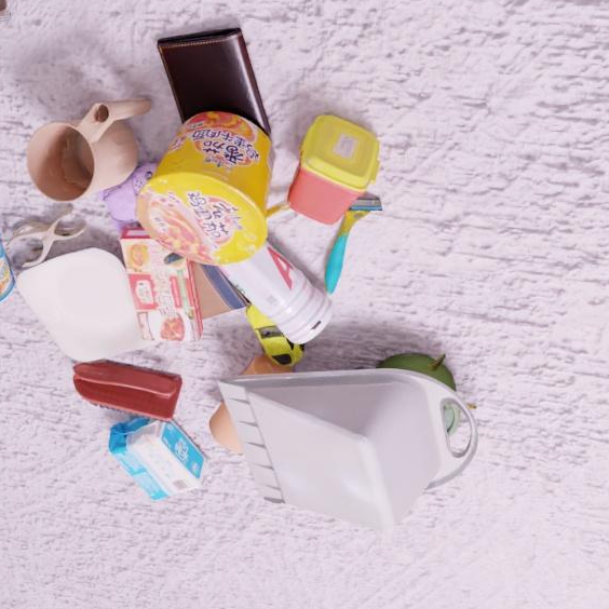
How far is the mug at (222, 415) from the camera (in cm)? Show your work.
Edges: (272, 359), (220, 445)
Physical span ≈ 12.9 cm
Apparent span = √((272 − 220)² + (445 − 359)²) = 100 px
Focal length ≈ 990 px
Distance = focal length × physical span ÷ apparent span = 990 × 12.9 ÷ 100 = 127.7 cm
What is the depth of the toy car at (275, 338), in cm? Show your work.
Edges: (245, 312), (302, 357)
Physical span ≈ 8.8 cm
Apparent span = √((302 − 245)² + (357 − 312)²) = 73 px
Distance = focal length × physical span ÷ apparent span = 990 × 8.8 ÷ 73 = 119.3 cm
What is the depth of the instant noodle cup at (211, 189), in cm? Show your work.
Edges: (206, 111), (205, 264)
Physical span ≈ 15.9 cm
Apparent span = √((206 − 205)² + (264 − 111)²) = 153 px
Distance = focal length × physical span ÷ apparent span = 990 × 15.9 ÷ 153 = 102.9 cm
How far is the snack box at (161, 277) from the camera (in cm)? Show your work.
Edges: (138, 226), (165, 341)
Physical span ≈ 14.0 cm
Apparent span = √((165 − 138)² + (341 − 226)²) = 118 px
Distance = focal length × physical span ÷ apparent span = 990 × 14.0 ÷ 118 = 117.5 cm
